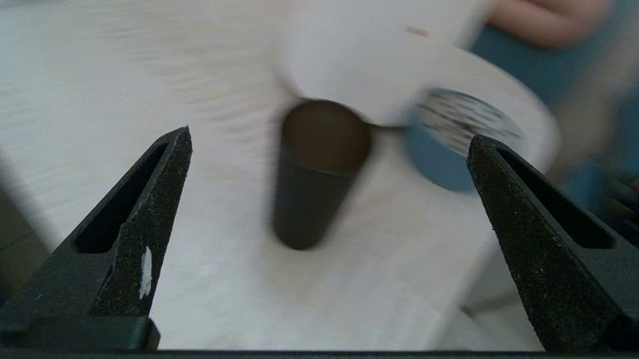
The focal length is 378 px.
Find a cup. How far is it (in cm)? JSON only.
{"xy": [313, 175], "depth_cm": 25.6}
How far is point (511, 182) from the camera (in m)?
0.10
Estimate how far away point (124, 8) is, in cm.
63.4
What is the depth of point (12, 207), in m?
1.27
